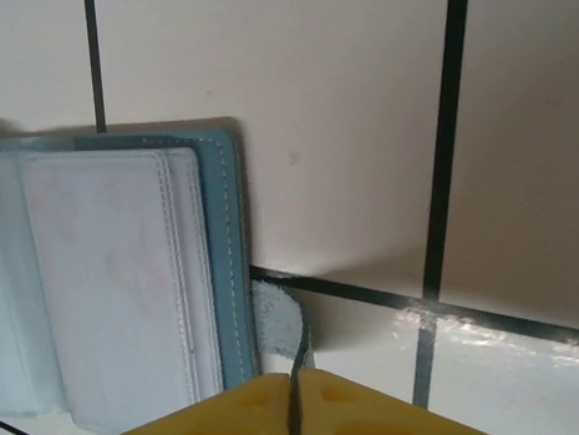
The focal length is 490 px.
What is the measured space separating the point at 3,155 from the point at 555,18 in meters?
0.152

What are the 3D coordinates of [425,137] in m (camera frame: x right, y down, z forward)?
(0.029, -0.017, 0.106)

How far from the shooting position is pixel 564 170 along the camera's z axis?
0.096 meters

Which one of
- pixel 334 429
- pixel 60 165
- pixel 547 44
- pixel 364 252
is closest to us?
pixel 334 429

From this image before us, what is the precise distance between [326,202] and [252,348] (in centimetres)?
4.8

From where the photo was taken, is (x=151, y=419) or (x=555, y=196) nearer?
(x=555, y=196)

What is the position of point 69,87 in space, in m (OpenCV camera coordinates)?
(-0.067, -0.039, 0.148)

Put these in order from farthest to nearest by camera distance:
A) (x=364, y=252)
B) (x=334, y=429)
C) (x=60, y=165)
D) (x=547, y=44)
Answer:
(x=60, y=165), (x=364, y=252), (x=547, y=44), (x=334, y=429)

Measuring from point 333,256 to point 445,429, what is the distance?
60mm

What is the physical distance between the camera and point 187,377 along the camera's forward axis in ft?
0.482

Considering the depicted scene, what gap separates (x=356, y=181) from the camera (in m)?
0.115

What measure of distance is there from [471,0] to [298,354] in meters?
0.090

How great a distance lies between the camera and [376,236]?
0.383 ft

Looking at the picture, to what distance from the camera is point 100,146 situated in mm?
142

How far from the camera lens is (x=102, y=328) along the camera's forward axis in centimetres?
15.5

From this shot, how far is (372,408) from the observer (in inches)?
2.89

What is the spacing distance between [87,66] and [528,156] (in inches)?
4.73

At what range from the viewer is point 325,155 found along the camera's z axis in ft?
0.384

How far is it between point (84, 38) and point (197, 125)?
45 mm

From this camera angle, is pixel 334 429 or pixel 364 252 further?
pixel 364 252

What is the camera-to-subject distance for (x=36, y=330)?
16.6 centimetres

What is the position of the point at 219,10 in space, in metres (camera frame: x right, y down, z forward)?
(-0.017, -0.051, 0.120)
